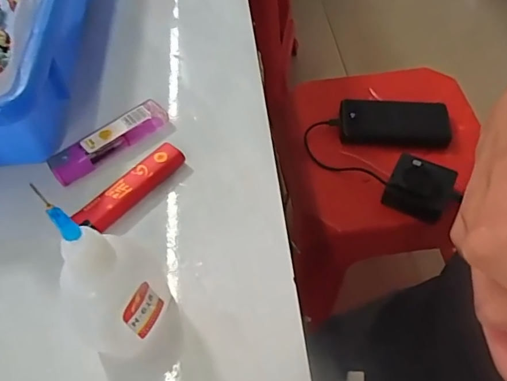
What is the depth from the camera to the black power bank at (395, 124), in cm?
68.2
